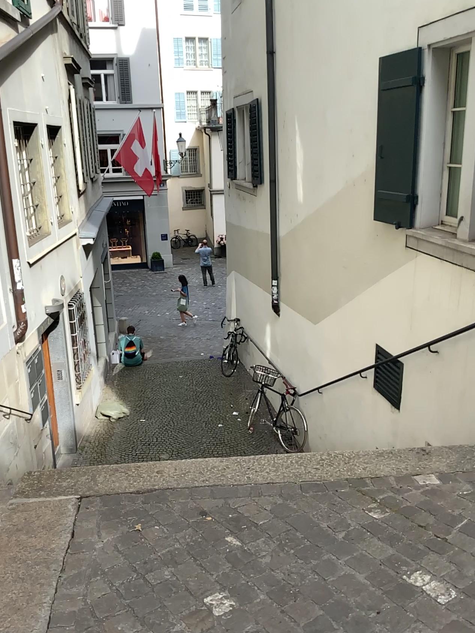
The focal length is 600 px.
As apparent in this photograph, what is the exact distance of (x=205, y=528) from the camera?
2530 millimetres

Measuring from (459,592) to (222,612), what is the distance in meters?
0.82

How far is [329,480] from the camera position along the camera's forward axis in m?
2.87

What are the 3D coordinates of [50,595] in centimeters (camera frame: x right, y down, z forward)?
(-67, 101, 214)

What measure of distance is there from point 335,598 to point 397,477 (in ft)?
3.08

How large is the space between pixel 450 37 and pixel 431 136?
65cm

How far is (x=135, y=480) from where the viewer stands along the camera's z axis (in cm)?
294

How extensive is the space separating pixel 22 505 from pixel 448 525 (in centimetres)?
187

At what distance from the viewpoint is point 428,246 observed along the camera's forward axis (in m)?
4.58

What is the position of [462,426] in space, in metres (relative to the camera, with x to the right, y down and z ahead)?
(1.71, 0.84, 4.59)

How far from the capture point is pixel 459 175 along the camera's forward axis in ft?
14.3

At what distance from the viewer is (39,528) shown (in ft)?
8.30

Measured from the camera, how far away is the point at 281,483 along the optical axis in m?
2.86

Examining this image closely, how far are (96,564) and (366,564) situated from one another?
1036 mm

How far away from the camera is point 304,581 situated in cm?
217

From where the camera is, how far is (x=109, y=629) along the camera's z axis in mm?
1972

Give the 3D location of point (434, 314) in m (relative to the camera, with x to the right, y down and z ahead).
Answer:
(1.51, -0.02, 4.63)
